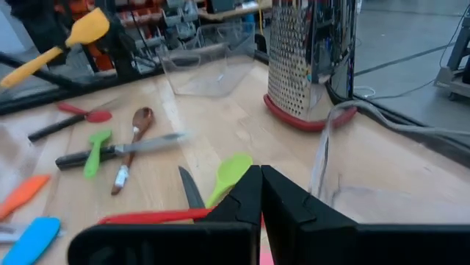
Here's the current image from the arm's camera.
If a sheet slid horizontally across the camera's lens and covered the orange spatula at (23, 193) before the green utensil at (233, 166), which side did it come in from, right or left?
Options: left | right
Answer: left
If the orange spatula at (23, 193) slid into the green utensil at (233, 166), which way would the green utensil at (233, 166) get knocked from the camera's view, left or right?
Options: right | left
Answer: right
